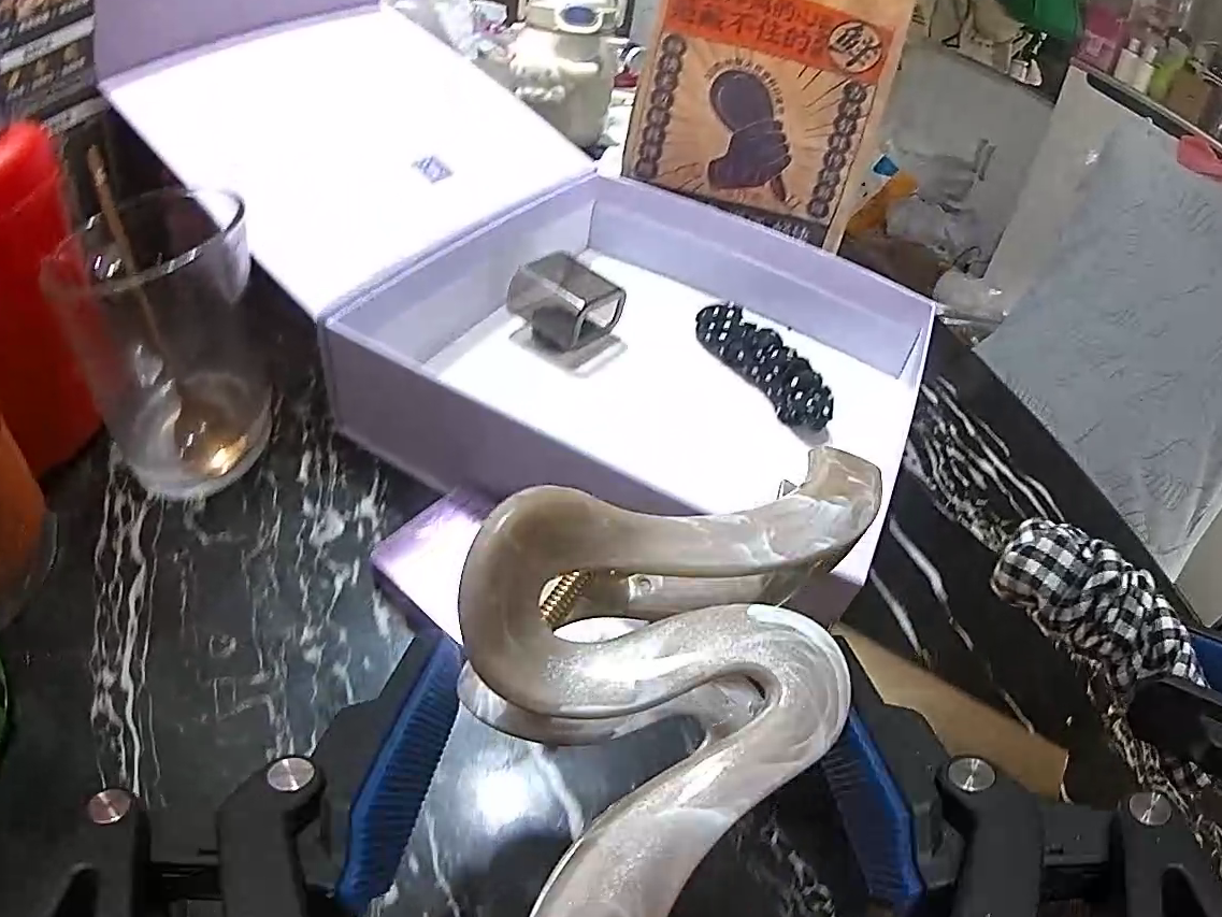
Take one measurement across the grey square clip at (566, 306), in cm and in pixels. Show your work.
Actual size ≈ 6.0 cm
Opposite edges: (517, 269), (609, 339)
Size in pixels = sqrt((609 - 517)^2 + (339 - 269)^2) = 116 px
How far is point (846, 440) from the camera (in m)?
0.321
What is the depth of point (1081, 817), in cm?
6.4
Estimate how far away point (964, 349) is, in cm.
42.5
